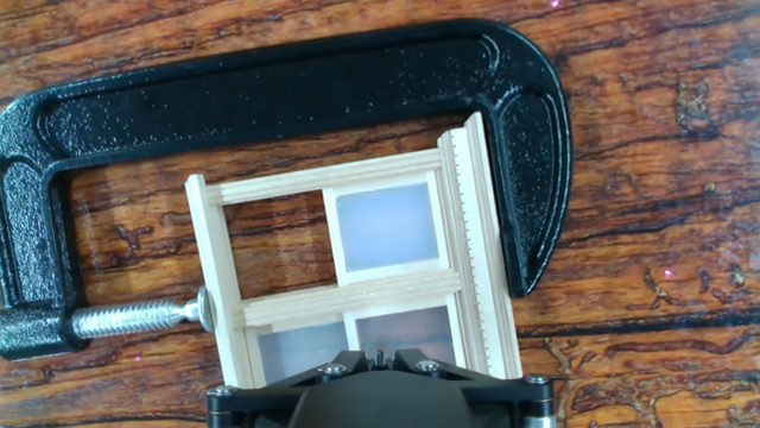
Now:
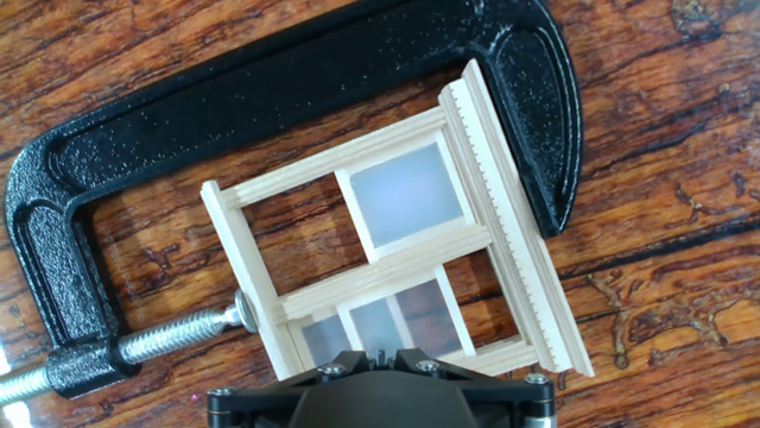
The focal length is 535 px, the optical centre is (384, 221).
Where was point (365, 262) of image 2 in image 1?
[334, 282]
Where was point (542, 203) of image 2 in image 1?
[515, 264]
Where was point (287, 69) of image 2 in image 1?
[296, 80]
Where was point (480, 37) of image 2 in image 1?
[489, 91]
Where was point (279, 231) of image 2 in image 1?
[256, 235]
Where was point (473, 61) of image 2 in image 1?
[477, 114]
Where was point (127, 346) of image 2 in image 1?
[80, 320]
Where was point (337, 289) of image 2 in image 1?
[302, 305]
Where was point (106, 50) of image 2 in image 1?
[118, 20]
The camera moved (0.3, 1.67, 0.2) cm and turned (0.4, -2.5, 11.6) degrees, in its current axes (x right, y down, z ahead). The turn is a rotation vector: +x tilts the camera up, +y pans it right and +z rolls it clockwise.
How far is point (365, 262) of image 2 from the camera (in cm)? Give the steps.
In image 1: (334, 282)
Lens distortion: small
Without the rotation = (334, 282) rotated by (-0.4, 2.5, -11.6) degrees = (371, 292)
Disparity in y = 292 - 262 = 30 px
Pixels from centre = 292 - 221 = 71 px
Depth = (focal length × move down - pixels from centre × move ahead) / disparity = (535 × 1.67 - 71 × 0.2) / 30 = (893.45 - 14.2) / 30 = 879.25 / 30 = 29.3 cm
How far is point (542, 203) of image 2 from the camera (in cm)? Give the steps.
In image 1: (515, 264)
Lens distortion: small
Without the rotation = (515, 264) rotated by (-0.4, 2.5, -11.6) degrees = (546, 238)
Disparity in y = 238 - 203 = 35 px
Pixels from centre = 238 - 221 = 17 px
Depth = (focal length × move down - pixels from centre × move ahead) / disparity = (535 × 1.67 - 17 × 0.2) / 35 = (893.45 - 3.4) / 35 = 890.05 / 35 = 25.4 cm
